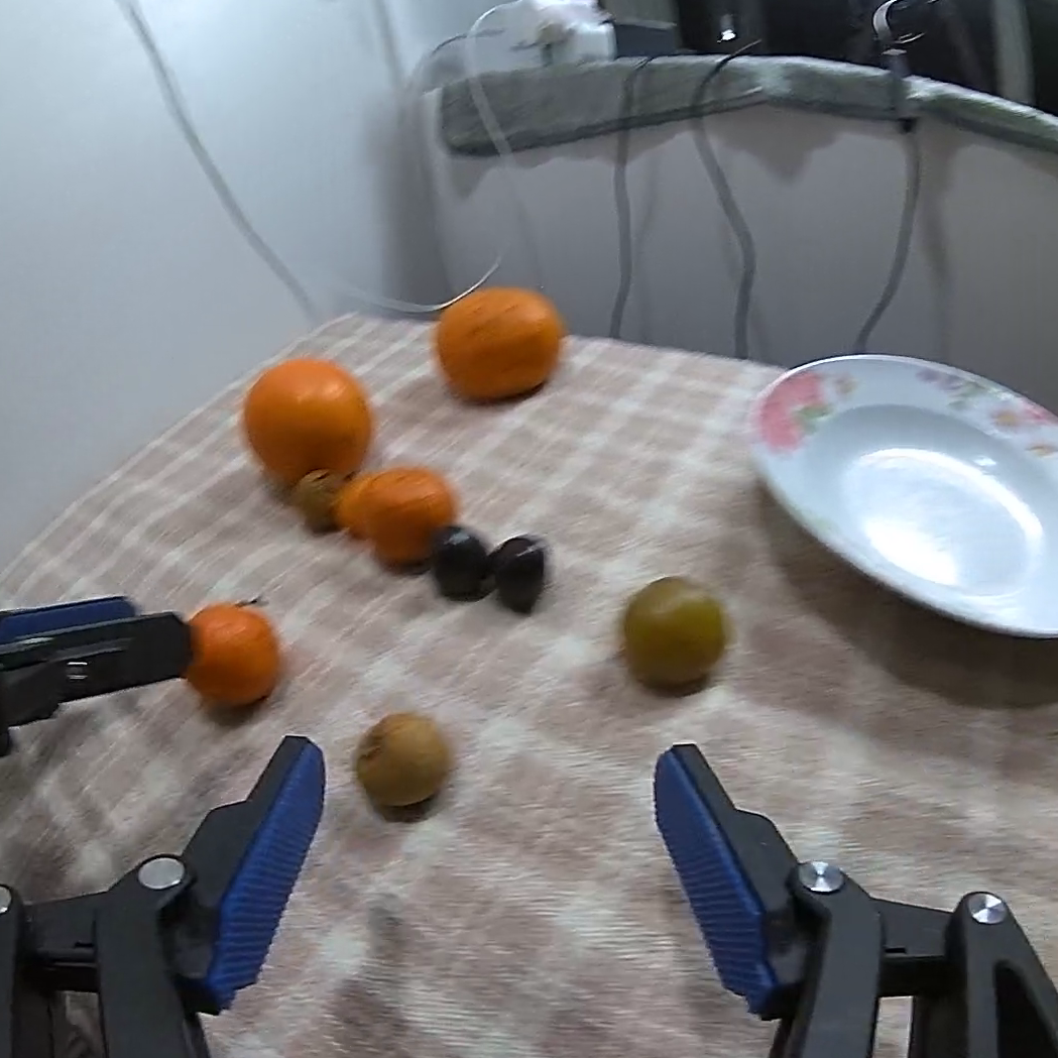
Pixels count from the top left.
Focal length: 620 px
### Teleop here, how wide is the yellow-green fruit at (673, 628) so I can set the jaws? Round it.
0.03 metres

### Report the point-to-point distance between the small brownish fruit at (402, 762) and the yellow-green fruit at (673, 628). Round it.
0.08 metres

